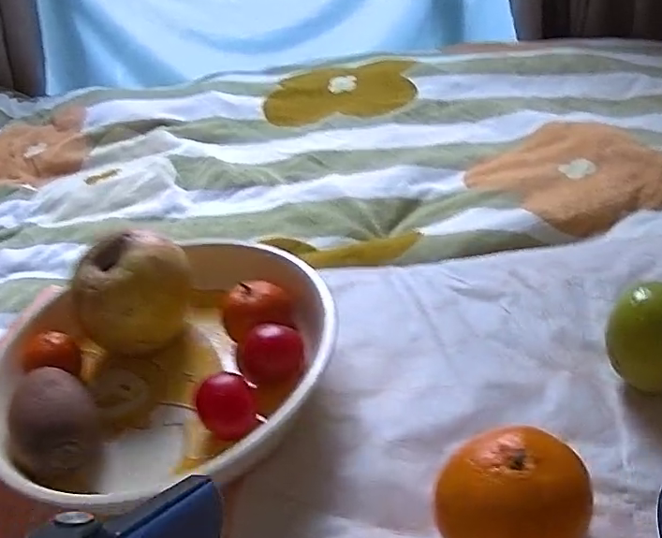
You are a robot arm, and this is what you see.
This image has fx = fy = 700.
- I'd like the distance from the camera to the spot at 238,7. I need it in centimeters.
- roughly 157.4 centimeters
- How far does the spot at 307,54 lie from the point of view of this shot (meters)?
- roughly 1.622 meters
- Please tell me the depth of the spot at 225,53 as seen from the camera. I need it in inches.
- roughly 64.0 inches
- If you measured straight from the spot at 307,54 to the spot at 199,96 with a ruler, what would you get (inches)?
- roughly 19.0 inches
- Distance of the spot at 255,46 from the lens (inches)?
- roughly 63.6 inches
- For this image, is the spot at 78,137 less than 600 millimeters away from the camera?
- no
